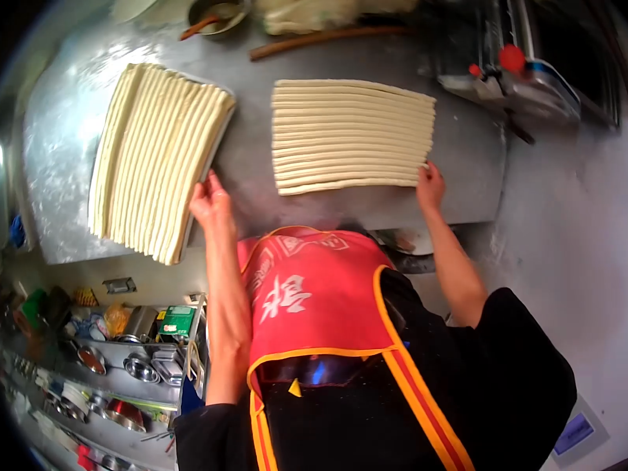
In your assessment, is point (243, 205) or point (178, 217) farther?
point (243, 205)

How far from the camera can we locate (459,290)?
390 mm

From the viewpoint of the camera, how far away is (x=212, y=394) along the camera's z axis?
0.850ft

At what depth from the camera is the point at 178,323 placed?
4.063 feet

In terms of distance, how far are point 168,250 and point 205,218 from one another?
18.4 centimetres

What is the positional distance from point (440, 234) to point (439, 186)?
151 mm

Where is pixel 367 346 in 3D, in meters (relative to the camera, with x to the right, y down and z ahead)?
(0.048, 0.104, 0.204)

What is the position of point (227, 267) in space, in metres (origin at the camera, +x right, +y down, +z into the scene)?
(-0.153, 0.055, 0.402)

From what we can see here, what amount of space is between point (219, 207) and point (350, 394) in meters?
0.381

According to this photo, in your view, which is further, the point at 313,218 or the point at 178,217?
the point at 313,218

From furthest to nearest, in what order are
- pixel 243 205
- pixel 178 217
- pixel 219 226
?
pixel 243 205
pixel 178 217
pixel 219 226

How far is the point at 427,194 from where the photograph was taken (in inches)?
21.05

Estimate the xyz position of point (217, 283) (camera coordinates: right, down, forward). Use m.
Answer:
(-0.169, 0.081, 0.388)

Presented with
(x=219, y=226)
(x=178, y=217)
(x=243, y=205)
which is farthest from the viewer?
(x=243, y=205)

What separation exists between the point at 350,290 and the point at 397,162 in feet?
1.356

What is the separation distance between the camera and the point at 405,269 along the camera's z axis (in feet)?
3.006

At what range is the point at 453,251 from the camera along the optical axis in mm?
435

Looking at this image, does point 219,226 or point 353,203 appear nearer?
point 219,226

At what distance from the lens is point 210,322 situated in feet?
1.203

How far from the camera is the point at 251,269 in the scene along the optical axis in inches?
19.15

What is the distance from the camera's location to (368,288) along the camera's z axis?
297mm

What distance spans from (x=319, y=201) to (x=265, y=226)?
0.499 feet

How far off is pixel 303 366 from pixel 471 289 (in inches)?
13.58
